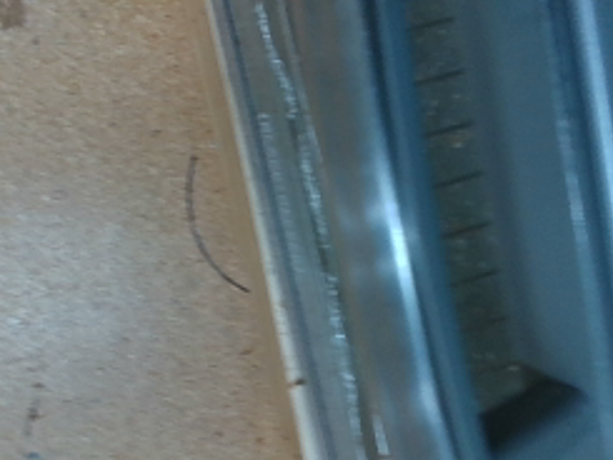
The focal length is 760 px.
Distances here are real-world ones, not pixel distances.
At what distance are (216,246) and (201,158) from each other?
0.045 m

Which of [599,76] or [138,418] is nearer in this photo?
[599,76]

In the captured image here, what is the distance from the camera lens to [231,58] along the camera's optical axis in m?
0.298

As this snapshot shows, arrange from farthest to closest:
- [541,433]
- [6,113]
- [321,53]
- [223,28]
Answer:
[6,113]
[223,28]
[541,433]
[321,53]

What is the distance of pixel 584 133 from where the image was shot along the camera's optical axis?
15.7 centimetres

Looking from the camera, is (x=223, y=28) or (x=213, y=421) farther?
(x=213, y=421)

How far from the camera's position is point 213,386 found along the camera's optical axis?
0.394 meters

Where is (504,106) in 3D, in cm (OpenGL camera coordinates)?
(4.2, 2.6, -16.3)

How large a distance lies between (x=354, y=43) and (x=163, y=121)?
0.253 metres

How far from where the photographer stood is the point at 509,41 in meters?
0.158

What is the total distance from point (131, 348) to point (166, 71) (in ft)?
0.452

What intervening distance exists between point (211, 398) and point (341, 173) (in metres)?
0.279

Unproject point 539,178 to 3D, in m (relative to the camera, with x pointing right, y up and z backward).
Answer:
(0.049, 0.011, -0.163)

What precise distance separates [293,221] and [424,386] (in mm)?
173

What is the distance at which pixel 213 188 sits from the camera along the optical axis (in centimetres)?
38.1

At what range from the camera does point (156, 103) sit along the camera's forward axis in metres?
0.368

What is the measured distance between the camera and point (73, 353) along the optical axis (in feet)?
1.221

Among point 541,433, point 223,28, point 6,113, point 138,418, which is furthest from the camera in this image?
point 138,418

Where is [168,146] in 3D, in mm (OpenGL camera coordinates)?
(-67, 41, -372)

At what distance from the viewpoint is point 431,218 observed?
0.446 feet

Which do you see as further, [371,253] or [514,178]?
[514,178]

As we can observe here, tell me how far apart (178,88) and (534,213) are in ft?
0.791

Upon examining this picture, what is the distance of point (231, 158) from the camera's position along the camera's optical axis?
357 millimetres
